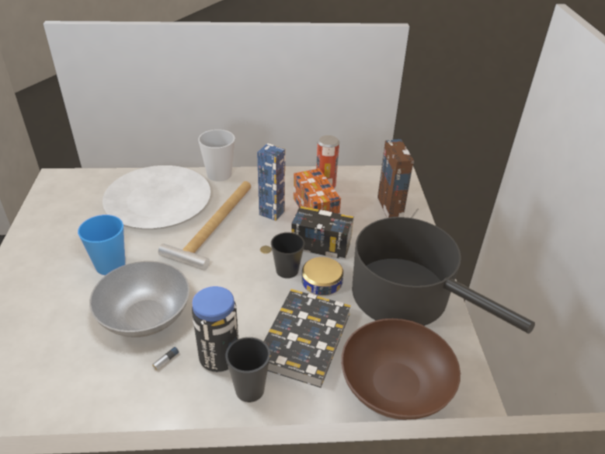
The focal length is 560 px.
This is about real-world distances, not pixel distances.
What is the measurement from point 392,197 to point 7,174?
6.474ft

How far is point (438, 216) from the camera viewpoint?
276.5 cm

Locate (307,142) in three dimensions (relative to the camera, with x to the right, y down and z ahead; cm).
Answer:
(1.7, -26.7, 178.2)

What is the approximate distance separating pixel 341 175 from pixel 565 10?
2.064ft

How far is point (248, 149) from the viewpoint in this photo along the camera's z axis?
1.786 metres

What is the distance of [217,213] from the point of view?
4.205ft

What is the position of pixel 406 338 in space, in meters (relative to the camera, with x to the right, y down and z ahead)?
(0.189, 0.202, 1.016)

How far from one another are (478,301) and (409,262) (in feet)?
0.854

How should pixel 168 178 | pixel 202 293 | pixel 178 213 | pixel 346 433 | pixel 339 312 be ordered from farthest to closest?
1. pixel 168 178
2. pixel 178 213
3. pixel 339 312
4. pixel 202 293
5. pixel 346 433

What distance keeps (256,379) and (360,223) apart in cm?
53.1

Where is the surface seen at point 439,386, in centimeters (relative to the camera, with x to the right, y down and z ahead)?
(23.2, 27.1, 94.9)

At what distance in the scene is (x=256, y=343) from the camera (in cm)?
92.0

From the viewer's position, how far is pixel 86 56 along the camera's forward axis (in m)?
1.565

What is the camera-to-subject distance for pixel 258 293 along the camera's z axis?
1.127 metres

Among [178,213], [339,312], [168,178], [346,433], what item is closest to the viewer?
[346,433]

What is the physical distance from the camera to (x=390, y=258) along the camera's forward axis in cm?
120.9

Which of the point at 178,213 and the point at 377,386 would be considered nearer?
the point at 377,386

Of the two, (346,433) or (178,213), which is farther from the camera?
(178,213)

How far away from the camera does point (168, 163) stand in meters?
1.802

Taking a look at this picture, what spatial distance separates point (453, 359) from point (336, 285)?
0.273 m

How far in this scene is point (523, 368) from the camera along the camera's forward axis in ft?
4.778

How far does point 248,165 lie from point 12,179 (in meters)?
1.369
